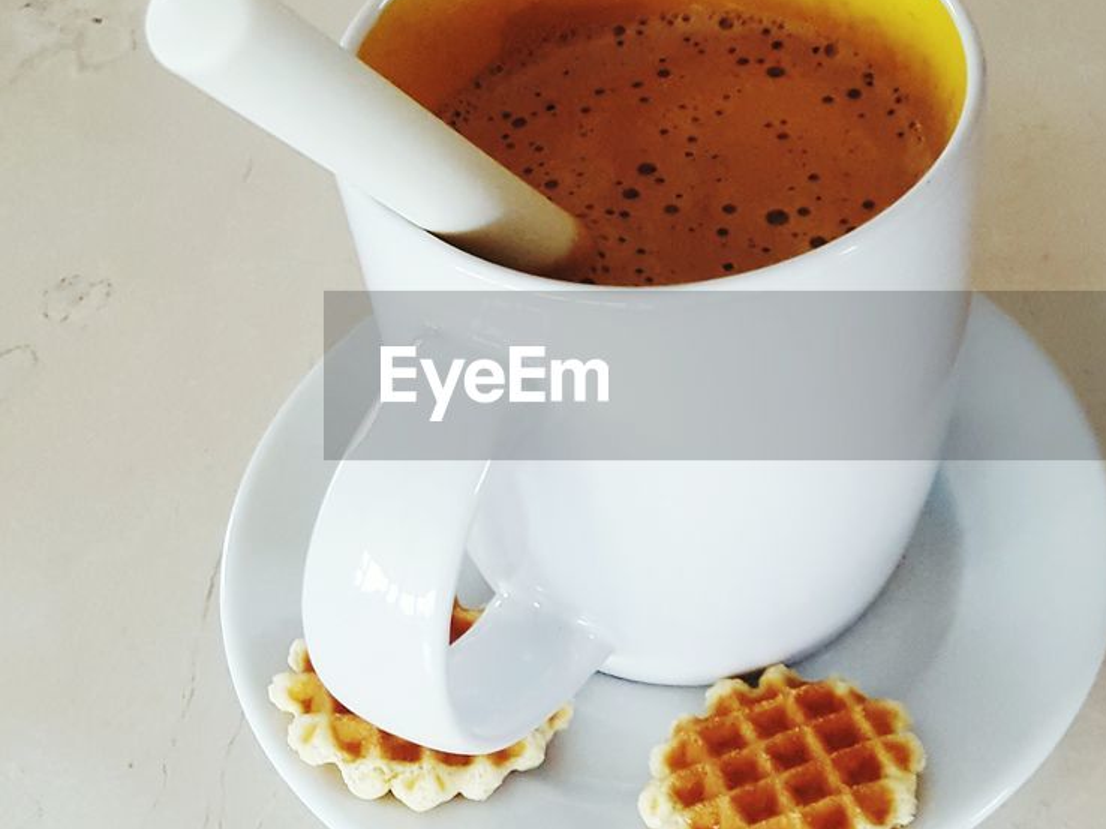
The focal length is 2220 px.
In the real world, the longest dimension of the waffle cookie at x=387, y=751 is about 3.8 cm.
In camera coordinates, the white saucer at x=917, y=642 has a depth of 33.0 cm.
